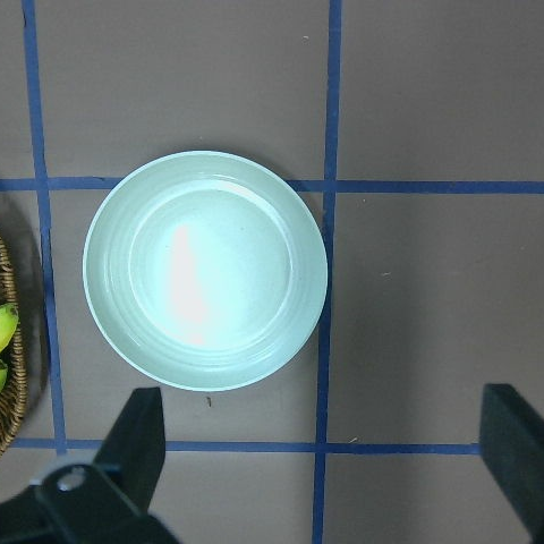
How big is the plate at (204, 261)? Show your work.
True size ≈ 19.6 cm
Edges: (83, 270), (326, 270)
Size in the image = 326 − 83 = 243 px
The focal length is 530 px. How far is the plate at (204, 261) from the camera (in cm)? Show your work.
Depth = focal length × true size / size in the image = 530 × 19.6 / 243 = 42.7 cm
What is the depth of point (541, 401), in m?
0.473
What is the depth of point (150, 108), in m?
0.424
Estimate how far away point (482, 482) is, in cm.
48.9
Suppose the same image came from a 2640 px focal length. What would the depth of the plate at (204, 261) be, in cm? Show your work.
Depth = focal length × true size / size in the image = 2640 × 19.6 / 243 = 212.9 cm
